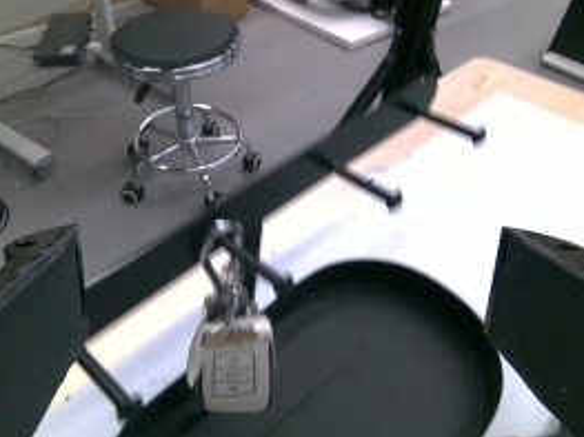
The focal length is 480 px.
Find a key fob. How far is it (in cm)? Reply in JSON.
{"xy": [236, 344], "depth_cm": 23.4}
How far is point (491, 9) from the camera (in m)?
2.28
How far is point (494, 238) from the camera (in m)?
0.43
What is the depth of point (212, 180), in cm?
147.7
